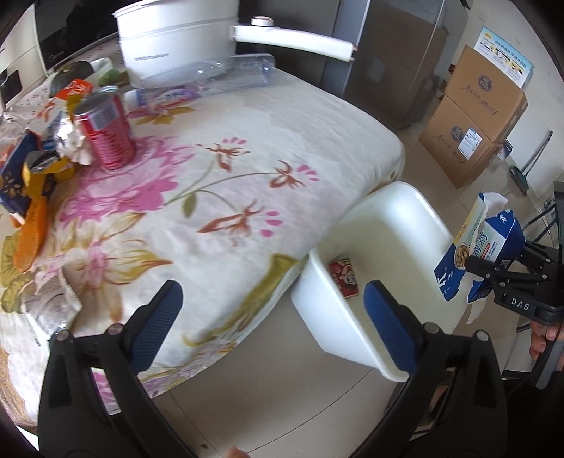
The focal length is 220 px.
Operator: Does the gap between the lens and the white bin located at (x=416, y=207) exceed 10 centimeters?
a) No
b) Yes
Robot: b
Operator: Does the gap between the lens and the counter located at (x=247, y=140) exceed 38 centimeters?
a) No
b) Yes
Robot: a
Operator: Does the gap between the lens and pixel (x=403, y=156) exceed 40 centimeters?
a) No
b) Yes
Robot: a
Operator: Does the gap between the lens and pixel (x=192, y=175) exceed 37 centimeters?
a) No
b) Yes
Robot: a
